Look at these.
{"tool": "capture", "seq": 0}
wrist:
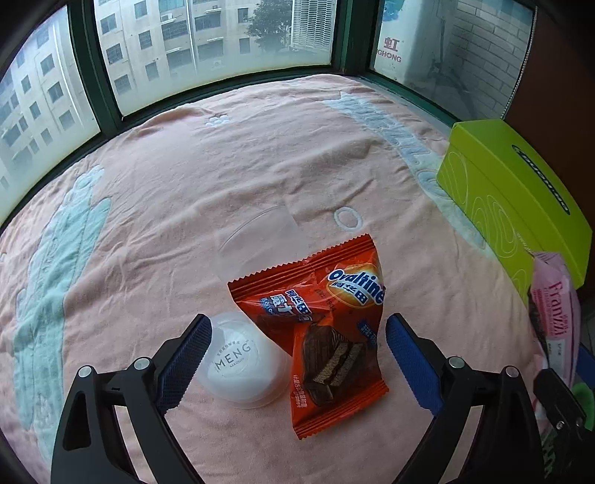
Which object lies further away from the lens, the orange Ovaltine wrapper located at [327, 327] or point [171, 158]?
Point [171, 158]
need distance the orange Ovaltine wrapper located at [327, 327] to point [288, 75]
22.6 in
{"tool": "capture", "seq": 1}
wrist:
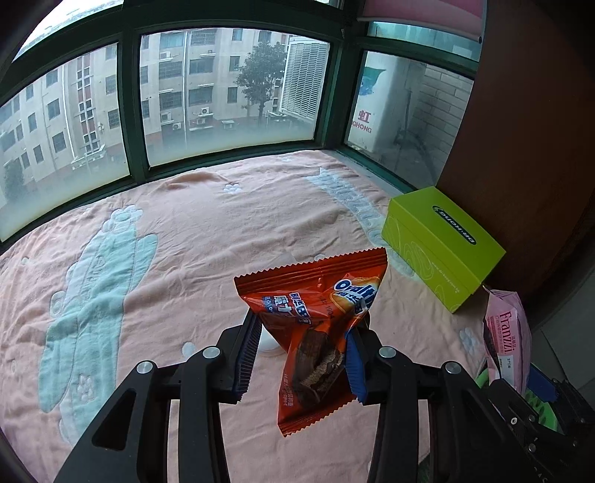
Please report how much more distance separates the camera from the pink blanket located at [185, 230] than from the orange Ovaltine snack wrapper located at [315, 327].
10.7 in
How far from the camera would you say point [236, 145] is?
24.3 in
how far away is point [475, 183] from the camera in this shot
12.7 in
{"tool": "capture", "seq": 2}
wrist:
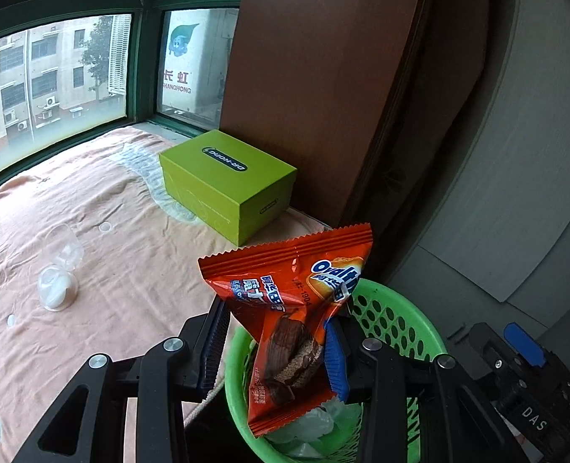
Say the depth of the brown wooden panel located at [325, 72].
13.6 in
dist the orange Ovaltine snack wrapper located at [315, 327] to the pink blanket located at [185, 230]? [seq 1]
13.7 in
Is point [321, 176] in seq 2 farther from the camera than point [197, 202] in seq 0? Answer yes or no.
Yes
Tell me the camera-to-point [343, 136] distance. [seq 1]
29.2 in
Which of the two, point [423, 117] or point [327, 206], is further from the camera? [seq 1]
Point [423, 117]
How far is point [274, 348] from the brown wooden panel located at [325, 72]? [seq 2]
15.3 in
